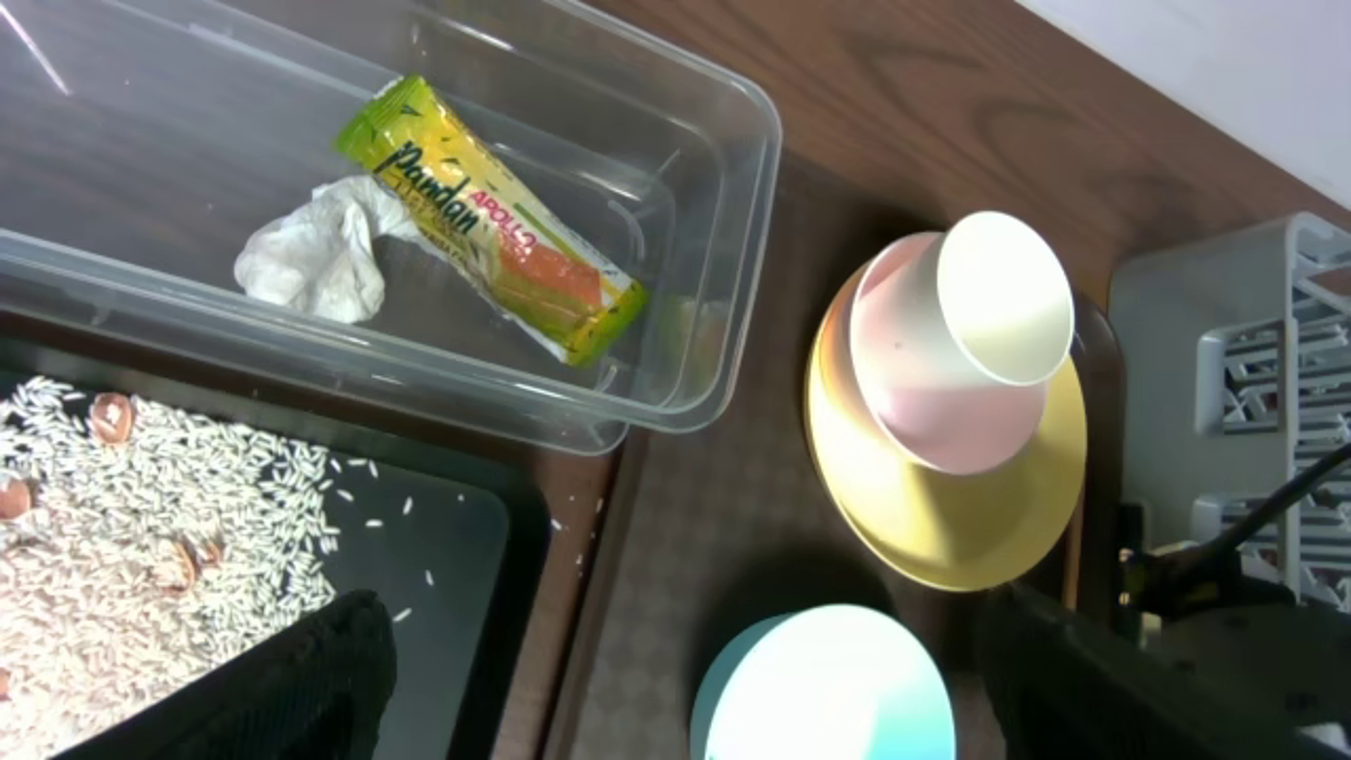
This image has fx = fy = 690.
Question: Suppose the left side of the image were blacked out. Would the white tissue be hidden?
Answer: yes

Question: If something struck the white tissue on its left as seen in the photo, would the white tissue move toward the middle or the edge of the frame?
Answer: the middle

